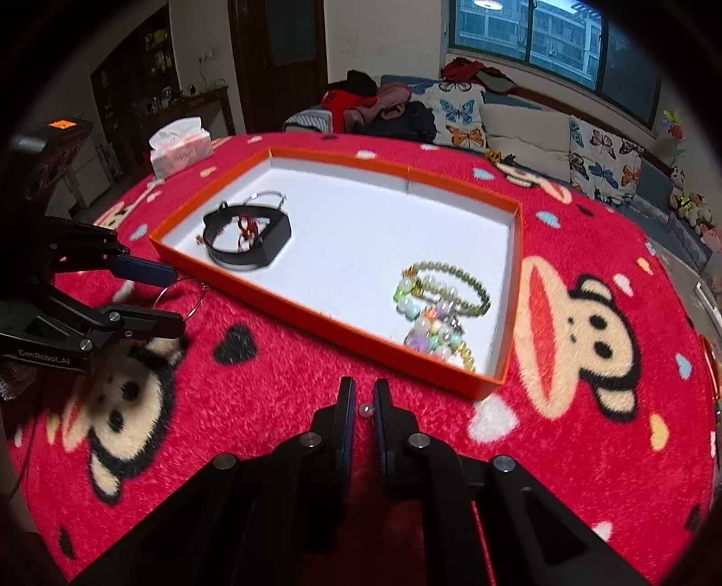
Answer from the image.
As for the tray at pixel column 316, row 324 and the tissue box at pixel column 181, row 149, the farther away is the tissue box.
In camera coordinates, point column 401, row 174 has a depth of 25.6 cm.
From the lens, the small pearl earring at pixel column 365, row 409 is about 14.2 cm away.
Seen from the camera, point column 371, row 268 lies at a depth of 20.3 cm.
The estimated depth of point column 217, row 285 from the camera is 18.7 cm.
When point column 241, row 176 and point column 166, row 330 are compared by camera distance, the farther is point column 241, row 176.
Between point column 308, row 385 and point column 446, row 522, the object deeper in the scene is point column 308, row 385.
